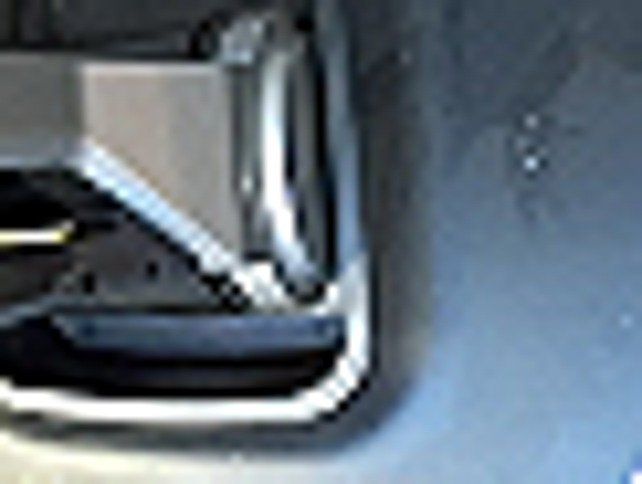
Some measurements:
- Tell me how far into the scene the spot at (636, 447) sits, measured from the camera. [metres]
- About 0.39 metres
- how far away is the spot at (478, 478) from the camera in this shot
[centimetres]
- About 41 centimetres
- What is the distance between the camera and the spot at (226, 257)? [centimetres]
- About 33 centimetres
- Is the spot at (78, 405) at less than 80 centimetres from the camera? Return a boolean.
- True
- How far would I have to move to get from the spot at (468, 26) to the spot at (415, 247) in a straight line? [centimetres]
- About 10 centimetres
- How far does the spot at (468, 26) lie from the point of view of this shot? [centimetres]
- About 40 centimetres
